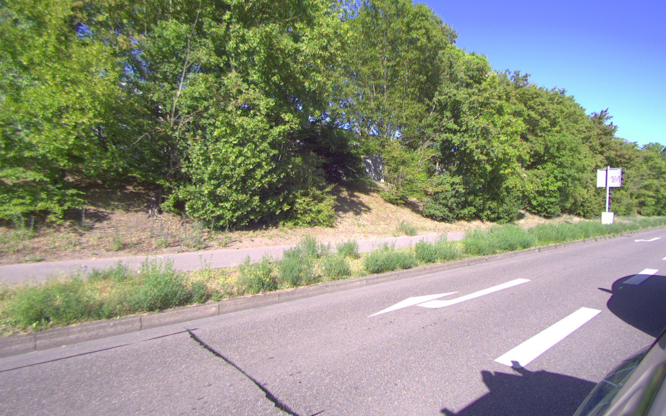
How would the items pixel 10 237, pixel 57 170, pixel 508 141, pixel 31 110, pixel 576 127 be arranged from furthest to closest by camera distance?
pixel 576 127, pixel 508 141, pixel 57 170, pixel 31 110, pixel 10 237

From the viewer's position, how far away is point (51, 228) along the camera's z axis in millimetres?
8266

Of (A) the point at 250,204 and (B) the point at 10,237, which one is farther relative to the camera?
(A) the point at 250,204

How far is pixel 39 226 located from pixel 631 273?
13.9 m

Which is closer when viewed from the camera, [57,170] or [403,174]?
[57,170]

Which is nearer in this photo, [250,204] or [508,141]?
[250,204]

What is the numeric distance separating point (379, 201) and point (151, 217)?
11.0m

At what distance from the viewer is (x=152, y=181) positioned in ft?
32.5

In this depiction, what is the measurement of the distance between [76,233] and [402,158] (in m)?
15.8

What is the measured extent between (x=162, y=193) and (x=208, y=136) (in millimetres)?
2110

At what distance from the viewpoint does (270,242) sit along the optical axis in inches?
412

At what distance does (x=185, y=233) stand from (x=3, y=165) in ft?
14.1

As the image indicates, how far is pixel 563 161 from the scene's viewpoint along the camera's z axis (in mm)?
26841

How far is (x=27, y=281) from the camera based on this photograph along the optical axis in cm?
544

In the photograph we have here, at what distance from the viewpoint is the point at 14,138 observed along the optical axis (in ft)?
28.0

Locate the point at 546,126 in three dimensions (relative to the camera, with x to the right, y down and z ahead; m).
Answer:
(16.77, -6.15, 27.75)

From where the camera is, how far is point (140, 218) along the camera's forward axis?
9.83 meters

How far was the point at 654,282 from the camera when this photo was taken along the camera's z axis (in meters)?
7.35

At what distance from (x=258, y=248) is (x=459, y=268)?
17.4 feet

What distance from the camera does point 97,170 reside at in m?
9.16

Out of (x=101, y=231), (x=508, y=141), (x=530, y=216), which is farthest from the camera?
(x=530, y=216)

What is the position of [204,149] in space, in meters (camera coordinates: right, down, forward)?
(-3.82, -1.67, 10.39)

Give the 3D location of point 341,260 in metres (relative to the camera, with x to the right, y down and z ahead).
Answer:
(0.20, 1.11, 7.78)
